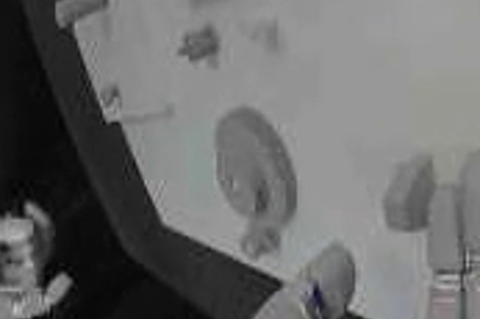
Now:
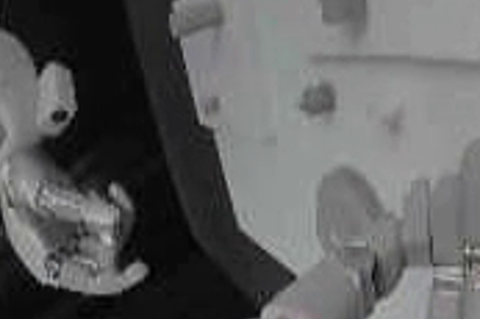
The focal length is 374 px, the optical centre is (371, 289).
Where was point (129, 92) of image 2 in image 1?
[47, 124]
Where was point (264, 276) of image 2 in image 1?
[185, 260]
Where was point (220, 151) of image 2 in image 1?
[129, 143]
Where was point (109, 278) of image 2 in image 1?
[34, 299]
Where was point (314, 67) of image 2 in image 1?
[193, 11]
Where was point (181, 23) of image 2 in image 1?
[68, 13]
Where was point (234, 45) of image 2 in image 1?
[122, 22]
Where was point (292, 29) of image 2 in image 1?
out of view
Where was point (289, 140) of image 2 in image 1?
[184, 101]
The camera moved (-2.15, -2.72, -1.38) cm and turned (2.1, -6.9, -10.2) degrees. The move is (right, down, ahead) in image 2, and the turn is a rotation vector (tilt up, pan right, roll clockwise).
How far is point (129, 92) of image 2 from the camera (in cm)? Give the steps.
Match in image 1: (47, 124)
Lens distortion: too large to triangulate
Depth ≈ 93.2 cm
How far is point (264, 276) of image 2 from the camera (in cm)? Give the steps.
Match in image 1: (185, 260)
Lens distortion: too large to triangulate
Depth ≈ 43.0 cm
